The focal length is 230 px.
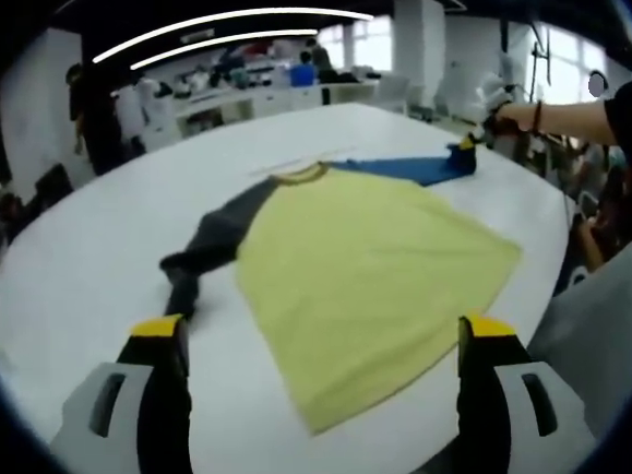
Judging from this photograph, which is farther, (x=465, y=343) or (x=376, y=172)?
(x=376, y=172)

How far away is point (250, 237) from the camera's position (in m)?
0.33

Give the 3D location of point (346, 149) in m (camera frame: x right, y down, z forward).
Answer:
(0.081, -0.232, 0.580)

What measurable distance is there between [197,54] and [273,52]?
1990mm

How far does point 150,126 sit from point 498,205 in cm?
243.5

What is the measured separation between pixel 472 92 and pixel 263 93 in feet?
12.27

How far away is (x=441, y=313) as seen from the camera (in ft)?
0.70

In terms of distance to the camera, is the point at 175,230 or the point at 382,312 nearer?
the point at 382,312

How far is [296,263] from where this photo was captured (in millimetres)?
289

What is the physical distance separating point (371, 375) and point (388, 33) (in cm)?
560.4

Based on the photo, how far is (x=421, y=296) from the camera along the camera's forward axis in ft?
0.77

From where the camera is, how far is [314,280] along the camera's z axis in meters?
0.27

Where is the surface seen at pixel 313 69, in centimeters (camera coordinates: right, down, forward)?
(-3.6, -191.3, 215.9)

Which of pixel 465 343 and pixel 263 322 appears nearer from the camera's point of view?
pixel 465 343

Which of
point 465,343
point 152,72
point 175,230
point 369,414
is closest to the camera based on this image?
point 465,343

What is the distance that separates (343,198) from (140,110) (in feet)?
7.41

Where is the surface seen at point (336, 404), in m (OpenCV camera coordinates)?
(0.017, 0.144, 0.160)

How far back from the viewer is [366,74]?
3.30m

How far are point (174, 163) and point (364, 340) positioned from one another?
754mm

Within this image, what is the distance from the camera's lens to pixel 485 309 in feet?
0.68

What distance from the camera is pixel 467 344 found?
0.07 metres

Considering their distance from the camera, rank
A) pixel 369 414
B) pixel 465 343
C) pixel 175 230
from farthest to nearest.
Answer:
1. pixel 175 230
2. pixel 369 414
3. pixel 465 343

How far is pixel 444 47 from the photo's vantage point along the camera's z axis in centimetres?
272.1
